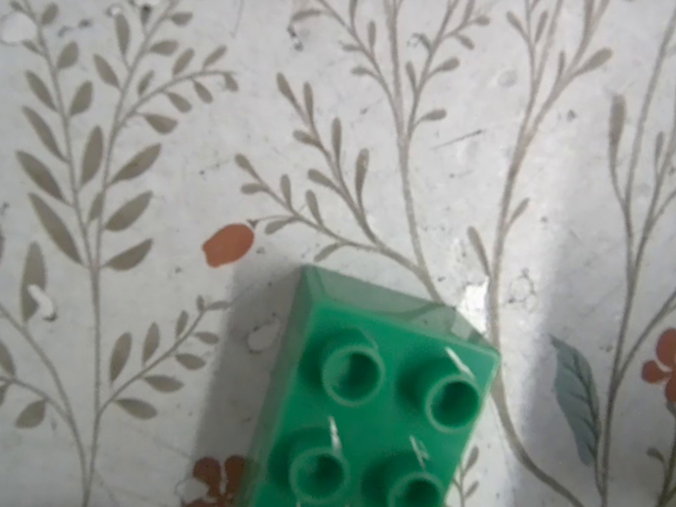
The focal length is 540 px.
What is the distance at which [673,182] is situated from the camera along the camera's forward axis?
0.315ft

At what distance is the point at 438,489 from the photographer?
0.08 m

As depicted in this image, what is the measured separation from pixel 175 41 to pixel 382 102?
1.29 inches

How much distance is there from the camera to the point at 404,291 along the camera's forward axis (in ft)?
0.31

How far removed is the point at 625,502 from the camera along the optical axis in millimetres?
112

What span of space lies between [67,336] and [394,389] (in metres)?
0.06

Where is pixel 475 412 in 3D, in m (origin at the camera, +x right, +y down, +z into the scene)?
(0.020, 0.022, 0.079)

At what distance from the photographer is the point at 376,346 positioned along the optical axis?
0.260ft

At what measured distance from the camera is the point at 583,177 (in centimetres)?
9.3

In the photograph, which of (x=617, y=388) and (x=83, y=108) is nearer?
(x=83, y=108)

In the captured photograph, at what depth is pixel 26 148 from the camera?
8.0 cm

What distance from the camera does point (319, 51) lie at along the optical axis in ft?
0.27

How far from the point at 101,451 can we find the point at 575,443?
89 millimetres

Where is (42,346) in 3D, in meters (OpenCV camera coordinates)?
(-0.050, 0.015, 0.088)

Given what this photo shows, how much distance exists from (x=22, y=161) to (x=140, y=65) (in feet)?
0.07

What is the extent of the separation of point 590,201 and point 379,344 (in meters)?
0.05

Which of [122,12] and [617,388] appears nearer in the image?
[122,12]

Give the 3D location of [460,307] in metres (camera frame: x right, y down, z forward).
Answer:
(0.021, 0.009, 0.096)

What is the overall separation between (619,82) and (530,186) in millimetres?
21

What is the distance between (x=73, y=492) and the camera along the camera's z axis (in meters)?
0.10
